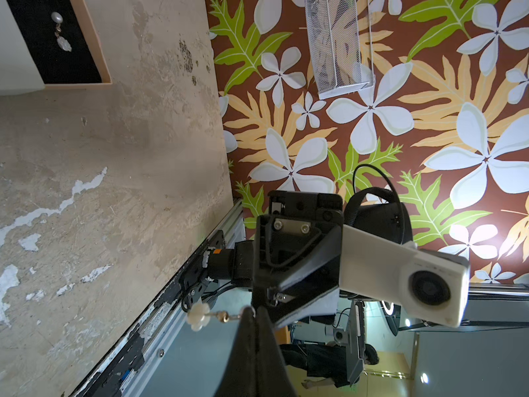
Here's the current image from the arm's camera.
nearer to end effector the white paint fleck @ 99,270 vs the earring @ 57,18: the white paint fleck
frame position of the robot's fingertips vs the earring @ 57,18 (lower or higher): lower
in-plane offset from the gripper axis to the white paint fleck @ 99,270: 18.6 cm to the left / 10.5 cm down
